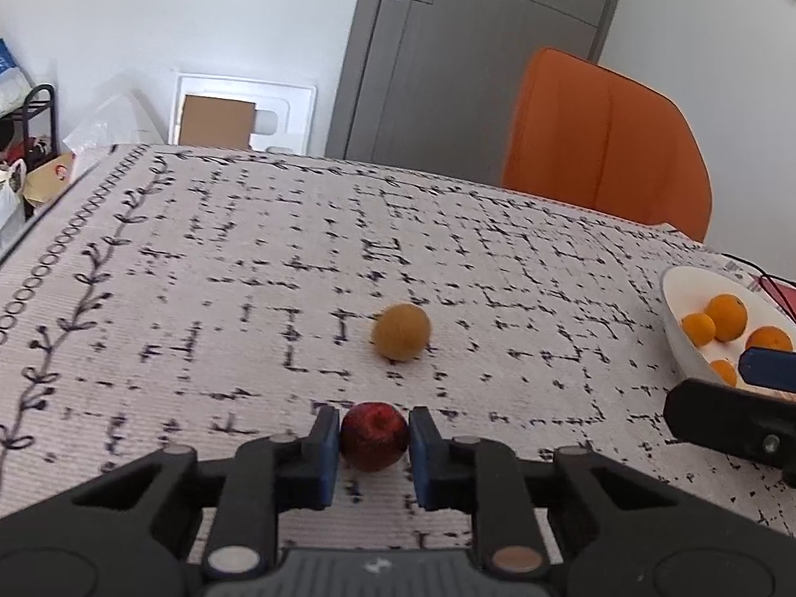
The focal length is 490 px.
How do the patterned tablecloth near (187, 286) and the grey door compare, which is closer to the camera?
The patterned tablecloth.
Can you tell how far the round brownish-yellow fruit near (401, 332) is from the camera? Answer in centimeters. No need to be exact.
21 cm.
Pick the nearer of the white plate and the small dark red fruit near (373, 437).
The small dark red fruit.
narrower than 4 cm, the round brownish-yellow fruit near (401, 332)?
Yes.
